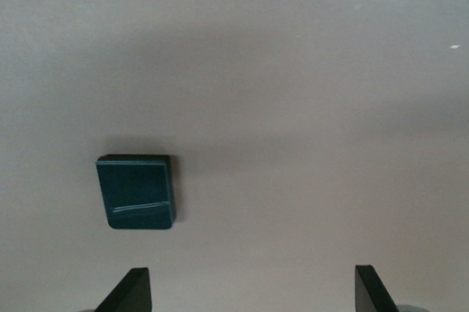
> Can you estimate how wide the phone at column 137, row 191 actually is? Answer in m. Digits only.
0.07
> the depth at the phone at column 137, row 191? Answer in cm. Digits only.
36
